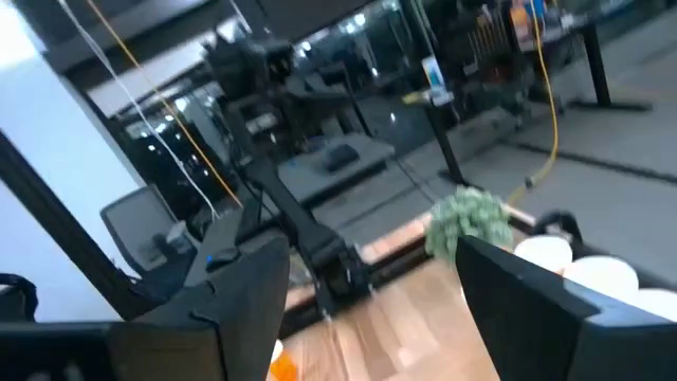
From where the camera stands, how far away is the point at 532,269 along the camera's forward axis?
0.081 m

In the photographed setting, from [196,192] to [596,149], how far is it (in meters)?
3.611

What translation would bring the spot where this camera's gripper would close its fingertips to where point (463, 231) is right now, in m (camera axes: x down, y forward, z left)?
(0.050, 0.465, -0.188)

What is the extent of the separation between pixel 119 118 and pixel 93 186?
776 millimetres

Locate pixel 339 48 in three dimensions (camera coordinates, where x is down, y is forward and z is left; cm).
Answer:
(-141.7, 341.1, 6.4)

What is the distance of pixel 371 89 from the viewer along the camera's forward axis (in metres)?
3.561

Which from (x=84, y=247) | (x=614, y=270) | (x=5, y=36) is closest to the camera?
(x=614, y=270)

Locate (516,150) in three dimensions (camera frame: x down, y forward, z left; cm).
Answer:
(-33.5, 288.8, -144.7)

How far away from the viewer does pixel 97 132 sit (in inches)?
124.28

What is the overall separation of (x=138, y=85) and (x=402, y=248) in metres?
3.512

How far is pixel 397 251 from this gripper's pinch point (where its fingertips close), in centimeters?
69.4

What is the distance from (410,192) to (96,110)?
10.200 feet

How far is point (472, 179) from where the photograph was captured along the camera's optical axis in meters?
2.807

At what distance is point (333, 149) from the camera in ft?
4.186

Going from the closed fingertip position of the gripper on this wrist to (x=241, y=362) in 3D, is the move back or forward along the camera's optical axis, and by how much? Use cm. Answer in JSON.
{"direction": "back", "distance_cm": 4.0}

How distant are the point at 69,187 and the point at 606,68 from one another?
198.03 inches

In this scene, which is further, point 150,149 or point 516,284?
point 150,149

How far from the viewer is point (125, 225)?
2.535 m

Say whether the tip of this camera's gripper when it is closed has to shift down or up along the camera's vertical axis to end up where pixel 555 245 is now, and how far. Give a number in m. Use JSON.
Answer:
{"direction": "down", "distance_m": 0.031}

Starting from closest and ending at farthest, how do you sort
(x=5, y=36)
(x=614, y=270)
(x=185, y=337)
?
(x=185, y=337) → (x=614, y=270) → (x=5, y=36)

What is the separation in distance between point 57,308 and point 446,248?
327.3 centimetres

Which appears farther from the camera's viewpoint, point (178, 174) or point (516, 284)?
point (178, 174)

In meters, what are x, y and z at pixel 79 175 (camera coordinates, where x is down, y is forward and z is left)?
(-0.131, 2.910, 2.276)

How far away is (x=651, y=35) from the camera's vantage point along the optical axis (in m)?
3.584

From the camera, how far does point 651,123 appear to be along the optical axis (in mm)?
2330

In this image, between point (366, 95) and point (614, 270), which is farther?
point (366, 95)

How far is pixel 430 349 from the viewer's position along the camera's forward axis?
530 millimetres
